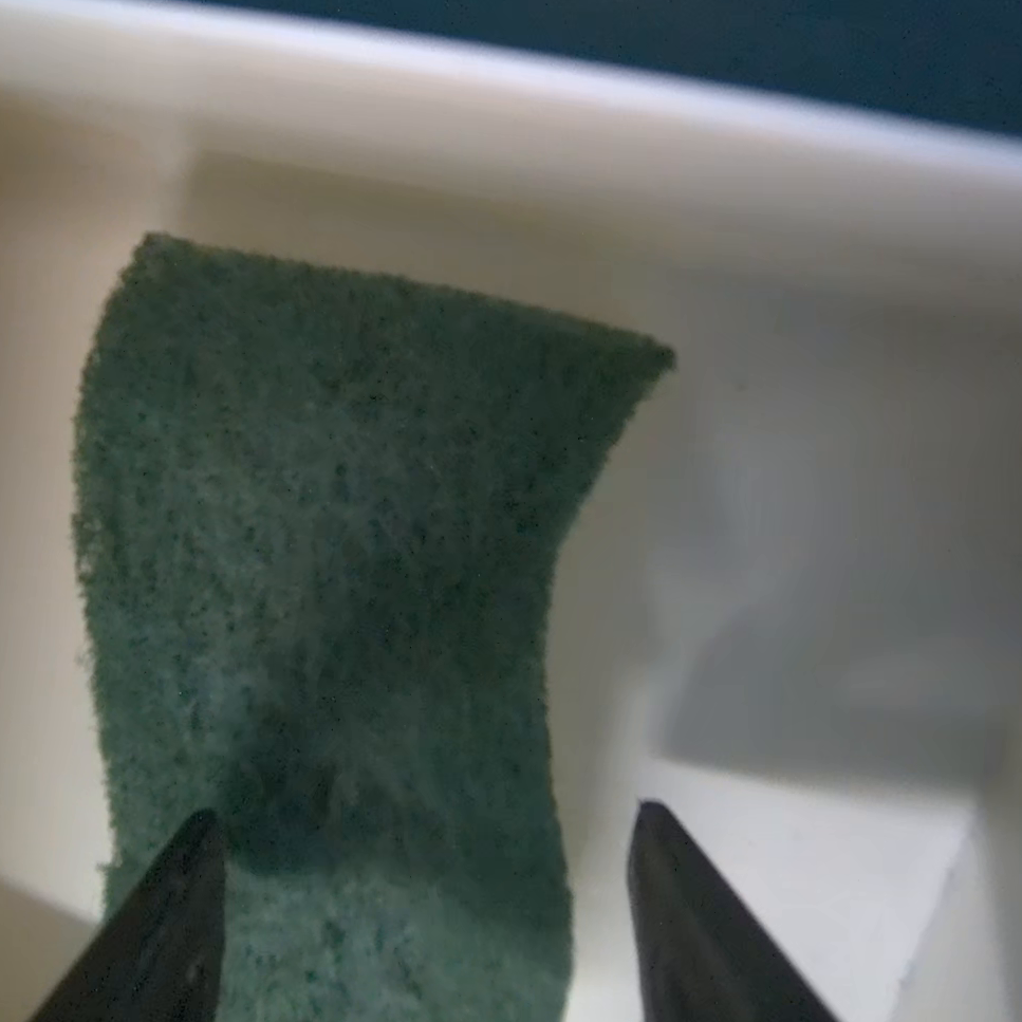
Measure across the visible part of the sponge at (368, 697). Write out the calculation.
Real size ≈ 6.6 cm
Edges: (88, 650), (547, 727)
Size in the image = sqrt((547 - 88)^2 + (727 - 650)^2) = 465 px
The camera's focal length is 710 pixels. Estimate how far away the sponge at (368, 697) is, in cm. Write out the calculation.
Distance = focal length * real size / size in the image = 710 * 6.6 / 465 = 10.1 cm
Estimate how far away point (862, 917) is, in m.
0.12
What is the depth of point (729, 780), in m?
0.12
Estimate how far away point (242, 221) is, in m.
0.11
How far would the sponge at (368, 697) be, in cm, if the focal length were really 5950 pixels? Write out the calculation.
Distance = focal length * real size / size in the image = 5950 * 6.6 / 465 = 84.5 cm
